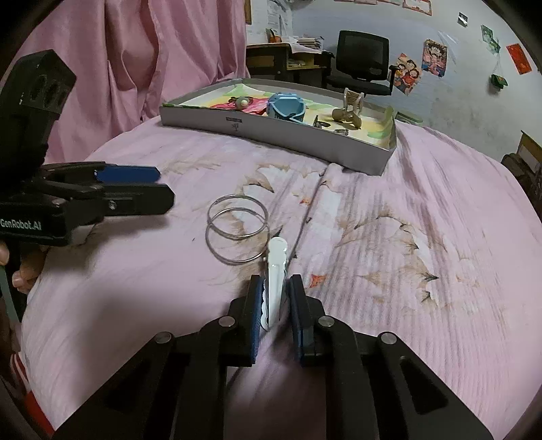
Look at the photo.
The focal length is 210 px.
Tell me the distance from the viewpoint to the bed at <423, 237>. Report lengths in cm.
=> The camera is 13.0 centimeters from the bed at <423, 237>.
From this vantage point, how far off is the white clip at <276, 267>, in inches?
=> Maybe 4.6 inches.
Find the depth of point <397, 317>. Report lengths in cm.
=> Depth: 8.8 centimeters.
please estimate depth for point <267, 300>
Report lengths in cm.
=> Estimated at 10.4 centimeters.
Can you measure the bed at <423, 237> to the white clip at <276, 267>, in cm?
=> 11.6 centimeters
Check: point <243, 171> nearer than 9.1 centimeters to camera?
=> No.
